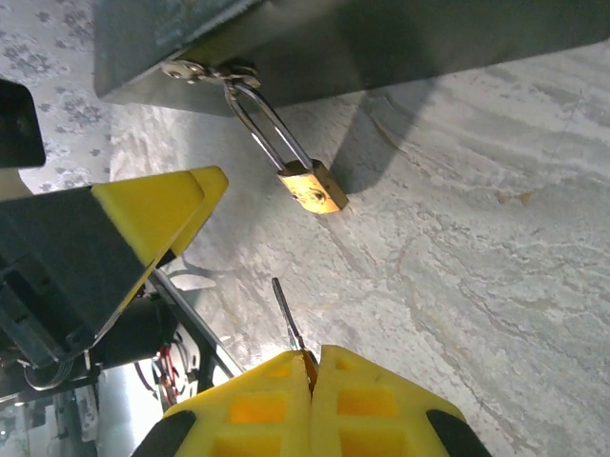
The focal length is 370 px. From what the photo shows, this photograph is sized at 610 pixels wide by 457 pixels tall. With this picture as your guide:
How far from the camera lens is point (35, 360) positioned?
0.152 m

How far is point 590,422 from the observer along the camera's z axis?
0.111m

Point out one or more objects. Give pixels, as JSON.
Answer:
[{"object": "key", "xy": [288, 319]}]

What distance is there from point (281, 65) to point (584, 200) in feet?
0.361

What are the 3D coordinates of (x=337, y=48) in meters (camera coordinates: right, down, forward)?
(0.010, -0.058, 0.119)

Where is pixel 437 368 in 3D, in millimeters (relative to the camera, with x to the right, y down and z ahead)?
(53, 57, 149)

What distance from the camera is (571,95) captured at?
11.0 centimetres

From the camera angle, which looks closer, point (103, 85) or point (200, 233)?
point (103, 85)

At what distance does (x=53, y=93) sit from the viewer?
0.519m

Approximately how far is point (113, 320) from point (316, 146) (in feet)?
0.415

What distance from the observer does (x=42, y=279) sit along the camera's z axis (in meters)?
0.137

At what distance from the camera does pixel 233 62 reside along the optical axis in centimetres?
13.6

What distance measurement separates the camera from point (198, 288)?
327 mm

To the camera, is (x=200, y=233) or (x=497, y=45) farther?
(x=200, y=233)

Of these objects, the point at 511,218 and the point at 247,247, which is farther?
the point at 247,247

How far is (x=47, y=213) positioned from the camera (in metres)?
0.130

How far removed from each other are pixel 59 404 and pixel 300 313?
1.181m

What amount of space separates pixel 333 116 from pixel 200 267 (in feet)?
0.629
